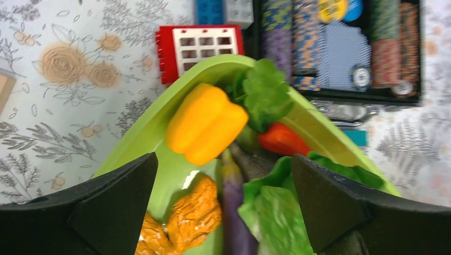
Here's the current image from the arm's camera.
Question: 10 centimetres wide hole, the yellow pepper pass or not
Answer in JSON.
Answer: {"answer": true}

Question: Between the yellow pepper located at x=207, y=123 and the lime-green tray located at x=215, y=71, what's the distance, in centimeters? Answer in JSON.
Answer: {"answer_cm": 5.3}

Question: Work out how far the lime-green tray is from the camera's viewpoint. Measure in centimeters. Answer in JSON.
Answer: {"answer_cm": 22.8}

